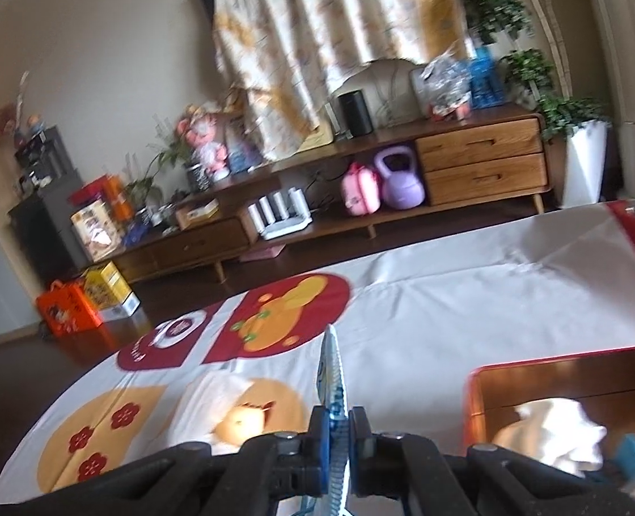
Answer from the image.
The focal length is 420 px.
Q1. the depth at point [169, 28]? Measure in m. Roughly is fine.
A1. 1.88 m.

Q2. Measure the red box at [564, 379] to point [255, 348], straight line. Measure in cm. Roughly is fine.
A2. 41 cm.

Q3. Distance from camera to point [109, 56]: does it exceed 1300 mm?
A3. Yes.

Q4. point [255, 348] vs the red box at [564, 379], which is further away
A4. Point [255, 348].

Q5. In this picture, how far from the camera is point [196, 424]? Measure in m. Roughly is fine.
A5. 0.39 m.

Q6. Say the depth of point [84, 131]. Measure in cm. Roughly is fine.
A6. 224 cm.

